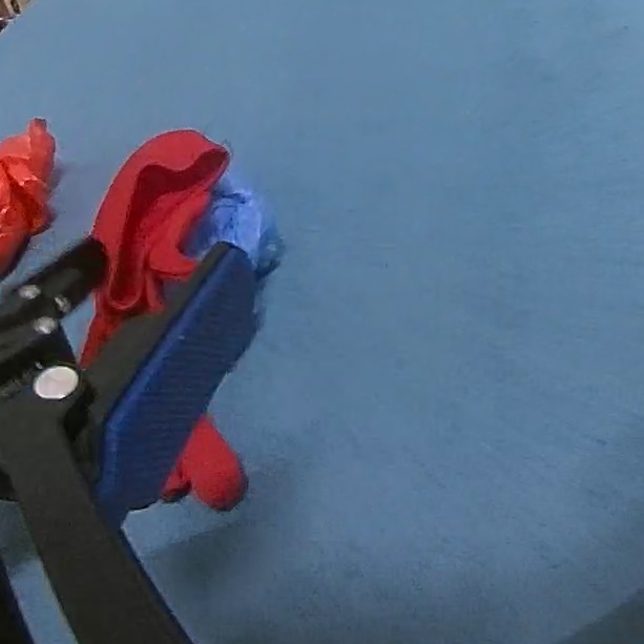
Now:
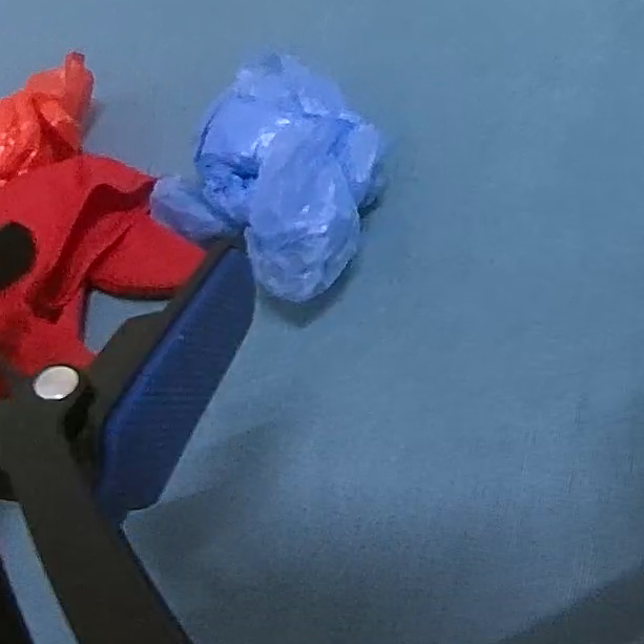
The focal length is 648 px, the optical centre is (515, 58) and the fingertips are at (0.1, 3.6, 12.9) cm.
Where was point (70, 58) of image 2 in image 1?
[34, 124]
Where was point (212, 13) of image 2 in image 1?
[155, 84]
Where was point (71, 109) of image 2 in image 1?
[37, 170]
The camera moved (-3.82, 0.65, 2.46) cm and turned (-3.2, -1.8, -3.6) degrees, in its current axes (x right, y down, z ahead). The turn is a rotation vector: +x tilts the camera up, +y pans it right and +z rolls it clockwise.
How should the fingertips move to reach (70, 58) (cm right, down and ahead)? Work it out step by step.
Match in image 1: (34, 124)
Lens distortion: too large to triangulate
Depth ≈ 24.9 cm
Right of the camera ≈ -20.7 cm
Down from the camera ≈ 0.0 cm
From the fingertips = (right, down, depth) - fingertips = (-20.7, 0.0, 24.9) - (0.1, 3.6, 12.9) = (-20.8, -3.6, 12.0) cm
Between the fingers? no
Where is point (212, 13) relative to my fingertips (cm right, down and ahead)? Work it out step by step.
Match in image 1: (155, 84)
Lens distortion: too large to triangulate
Depth ≈ 32.7 cm
Right of the camera ≈ -16.6 cm
Down from the camera ≈ -2.5 cm
From the fingertips = (right, down, depth) - fingertips = (-16.6, -2.5, 32.7) - (0.1, 3.6, 12.9) = (-16.7, -6.1, 19.8) cm
Between the fingers? no
